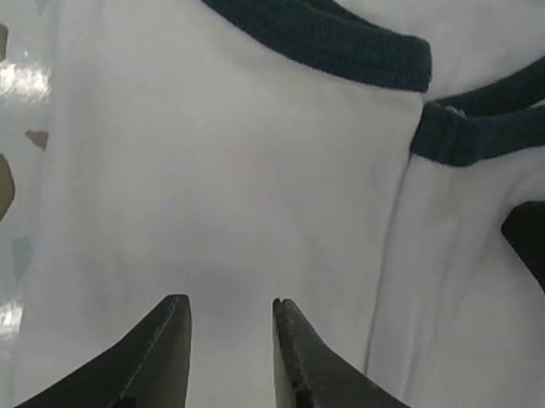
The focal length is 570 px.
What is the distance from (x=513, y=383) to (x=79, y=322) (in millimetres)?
171

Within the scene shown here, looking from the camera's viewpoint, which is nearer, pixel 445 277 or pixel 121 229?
pixel 121 229

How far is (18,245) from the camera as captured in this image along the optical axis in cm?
18.1

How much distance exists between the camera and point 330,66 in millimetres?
172

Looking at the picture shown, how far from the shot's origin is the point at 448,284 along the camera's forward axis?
0.710ft

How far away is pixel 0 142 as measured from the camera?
0.578 ft

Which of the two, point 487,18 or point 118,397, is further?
point 487,18

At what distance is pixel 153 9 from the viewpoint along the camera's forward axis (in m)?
0.181

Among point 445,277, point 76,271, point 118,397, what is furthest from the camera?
point 445,277

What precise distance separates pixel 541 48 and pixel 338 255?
107 millimetres

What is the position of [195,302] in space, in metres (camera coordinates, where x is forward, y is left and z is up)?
(0.196, 0.027, -0.034)

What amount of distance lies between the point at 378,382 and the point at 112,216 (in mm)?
116

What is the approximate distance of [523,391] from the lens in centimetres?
23.0

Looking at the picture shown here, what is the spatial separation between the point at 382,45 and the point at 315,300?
0.091m

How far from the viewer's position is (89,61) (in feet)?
0.585

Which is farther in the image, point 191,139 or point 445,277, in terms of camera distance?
point 445,277

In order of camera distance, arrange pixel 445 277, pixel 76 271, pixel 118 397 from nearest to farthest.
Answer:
pixel 118 397
pixel 76 271
pixel 445 277

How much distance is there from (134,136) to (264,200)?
0.159 feet

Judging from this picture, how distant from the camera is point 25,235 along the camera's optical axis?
0.595ft

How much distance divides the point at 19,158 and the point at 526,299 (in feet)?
0.635

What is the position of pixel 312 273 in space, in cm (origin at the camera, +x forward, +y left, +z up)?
(20.4, -1.4, -2.5)

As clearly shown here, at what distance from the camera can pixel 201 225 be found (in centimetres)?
19.3

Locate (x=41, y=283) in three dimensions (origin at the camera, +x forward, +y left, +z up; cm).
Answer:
(18.4, 7.6, -2.6)
